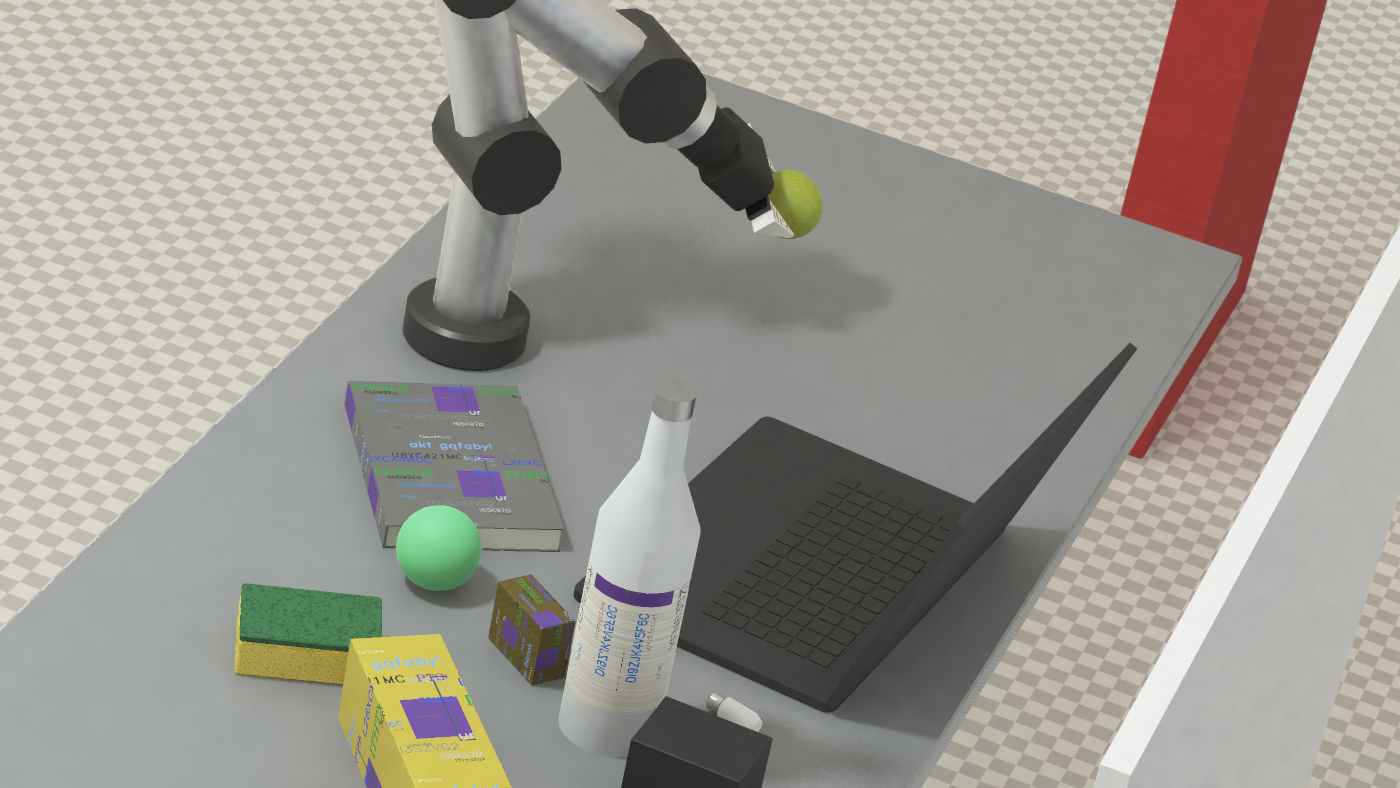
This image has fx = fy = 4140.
The scene depth at the surface at column 24, row 318 is 4.80 m.
Straight-line distance, the box near column 531, row 629 to the plug near column 733, row 711: 0.17 m.
From where the picture was taken, the box near column 531, row 629 is about 3.13 m away.
The actual distance between the book near column 453, row 460 and the sponge near column 301, row 631 is close to 0.31 m.
The depth of the book near column 453, row 460 is 3.36 m.
The distance between the lens and the sponge near column 301, row 631 is 3.09 m.
The distance between the lens and the surface at column 516, row 217 is 3.48 m.
